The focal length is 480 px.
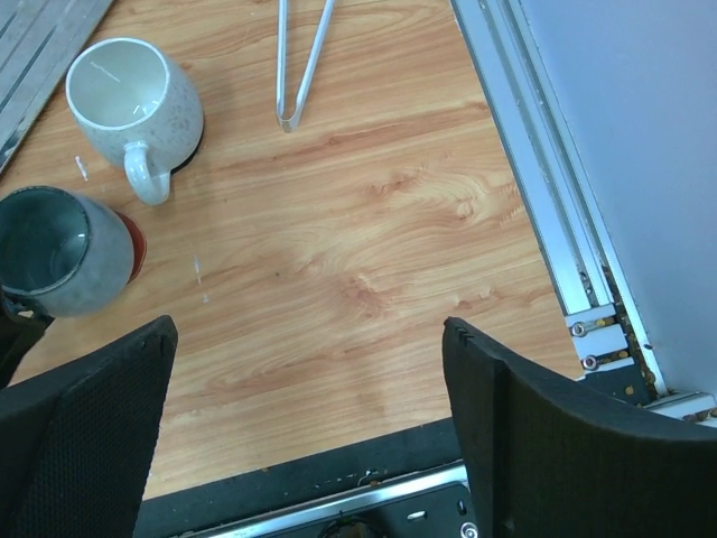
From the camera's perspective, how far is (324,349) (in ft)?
1.32

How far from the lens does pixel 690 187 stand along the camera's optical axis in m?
0.37

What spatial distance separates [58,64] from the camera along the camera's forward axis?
16.92 inches

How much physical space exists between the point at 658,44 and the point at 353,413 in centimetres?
36.1

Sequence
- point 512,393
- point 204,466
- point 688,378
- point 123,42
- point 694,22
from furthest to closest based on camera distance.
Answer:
point 688,378 → point 204,466 → point 123,42 → point 694,22 → point 512,393

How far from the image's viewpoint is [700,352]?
0.40 metres

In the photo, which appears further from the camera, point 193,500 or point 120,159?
point 193,500

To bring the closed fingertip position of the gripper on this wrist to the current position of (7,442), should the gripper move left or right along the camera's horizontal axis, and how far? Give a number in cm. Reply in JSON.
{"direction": "left", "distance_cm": 3.7}

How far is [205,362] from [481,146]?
308 mm

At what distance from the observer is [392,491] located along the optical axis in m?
0.39

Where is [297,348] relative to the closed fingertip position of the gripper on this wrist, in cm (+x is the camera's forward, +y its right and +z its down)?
(25.4, -3.7, 4.8)

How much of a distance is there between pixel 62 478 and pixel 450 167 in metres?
0.40

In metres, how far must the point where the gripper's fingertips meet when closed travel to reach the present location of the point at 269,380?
0.27

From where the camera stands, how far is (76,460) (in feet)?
0.29

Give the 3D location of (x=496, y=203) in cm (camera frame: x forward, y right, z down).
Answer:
(43.3, 12.2, -5.8)

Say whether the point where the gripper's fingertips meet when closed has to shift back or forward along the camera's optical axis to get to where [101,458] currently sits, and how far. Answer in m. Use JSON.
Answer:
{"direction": "back", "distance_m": 0.052}

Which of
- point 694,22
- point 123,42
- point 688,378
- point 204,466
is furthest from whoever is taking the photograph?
point 688,378

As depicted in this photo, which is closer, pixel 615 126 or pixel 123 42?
pixel 123 42

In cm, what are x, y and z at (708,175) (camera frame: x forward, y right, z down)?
(35.0, 24.5, -6.6)

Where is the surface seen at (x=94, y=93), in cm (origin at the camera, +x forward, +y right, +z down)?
(37.1, -21.2, -14.1)

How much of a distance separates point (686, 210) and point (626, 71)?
121 mm

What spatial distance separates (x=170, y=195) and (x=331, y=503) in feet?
0.97

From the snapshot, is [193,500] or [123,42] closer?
[123,42]

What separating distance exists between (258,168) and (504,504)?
0.38 meters

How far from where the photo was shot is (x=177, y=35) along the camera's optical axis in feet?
1.47

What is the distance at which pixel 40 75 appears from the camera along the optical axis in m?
0.43

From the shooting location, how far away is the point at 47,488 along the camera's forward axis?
0.08m
